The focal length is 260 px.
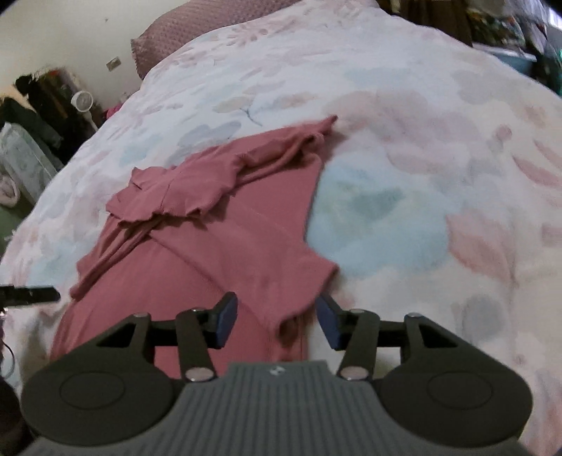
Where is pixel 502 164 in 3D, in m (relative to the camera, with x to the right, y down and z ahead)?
(0.286, -0.091, 0.240)

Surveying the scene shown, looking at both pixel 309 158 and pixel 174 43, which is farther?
pixel 174 43

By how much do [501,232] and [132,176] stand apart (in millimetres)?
611

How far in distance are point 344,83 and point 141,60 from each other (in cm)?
218.0

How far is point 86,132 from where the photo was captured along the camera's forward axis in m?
2.00

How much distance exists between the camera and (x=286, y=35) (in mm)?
1076

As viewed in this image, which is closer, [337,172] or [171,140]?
[337,172]

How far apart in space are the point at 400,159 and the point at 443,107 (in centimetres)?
17.9

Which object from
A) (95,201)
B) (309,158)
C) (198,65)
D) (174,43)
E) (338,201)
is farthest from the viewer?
(174,43)

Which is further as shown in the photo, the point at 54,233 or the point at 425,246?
the point at 54,233

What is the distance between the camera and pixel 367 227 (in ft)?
0.82

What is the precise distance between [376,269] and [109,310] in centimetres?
29.9

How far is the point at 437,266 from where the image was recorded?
0.19m

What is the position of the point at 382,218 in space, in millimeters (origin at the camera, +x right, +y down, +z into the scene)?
(102, -17, 250)

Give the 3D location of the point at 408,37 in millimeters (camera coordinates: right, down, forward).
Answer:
(420, -645, 606)

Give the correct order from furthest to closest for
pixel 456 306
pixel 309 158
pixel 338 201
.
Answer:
pixel 309 158 > pixel 338 201 > pixel 456 306

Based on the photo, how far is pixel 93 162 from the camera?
0.75 metres

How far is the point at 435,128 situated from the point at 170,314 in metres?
0.42

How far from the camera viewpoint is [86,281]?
0.30 metres

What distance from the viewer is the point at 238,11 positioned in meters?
1.36

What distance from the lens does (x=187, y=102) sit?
0.76m

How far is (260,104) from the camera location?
536mm

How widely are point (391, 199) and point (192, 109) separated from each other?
653 mm
